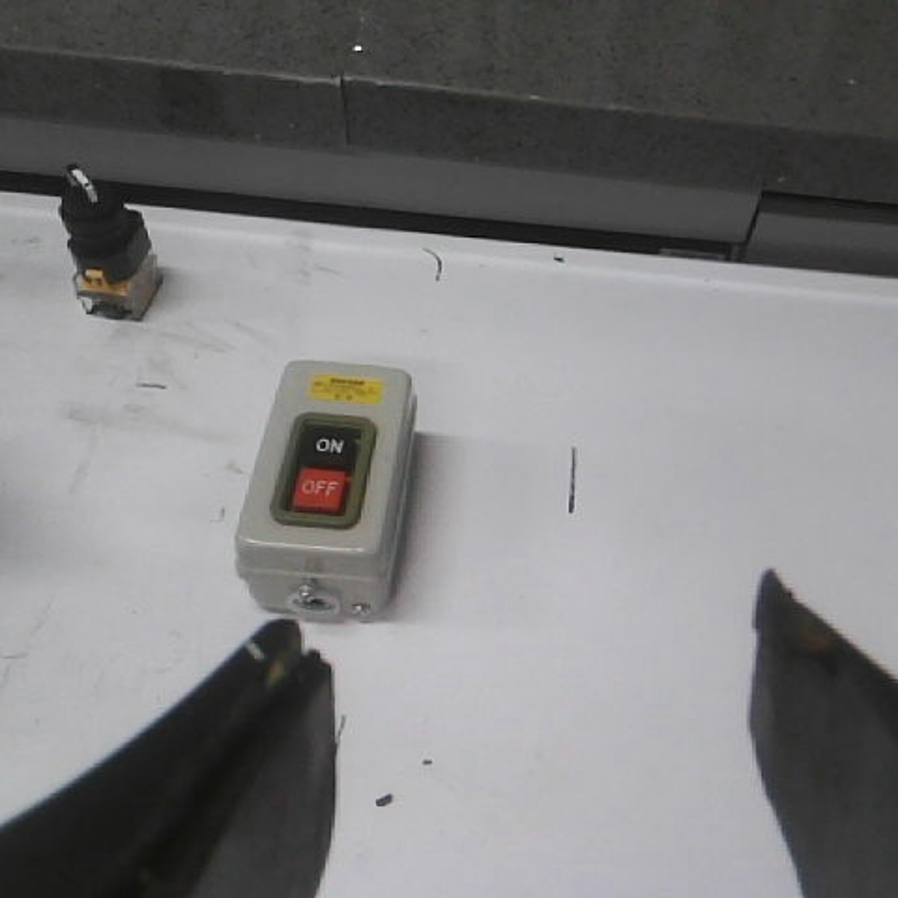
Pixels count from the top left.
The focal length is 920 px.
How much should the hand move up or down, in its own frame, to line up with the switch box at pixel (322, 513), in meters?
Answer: down by 0.080
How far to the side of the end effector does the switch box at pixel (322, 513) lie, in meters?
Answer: left by 0.078
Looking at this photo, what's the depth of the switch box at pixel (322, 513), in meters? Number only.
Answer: 0.344
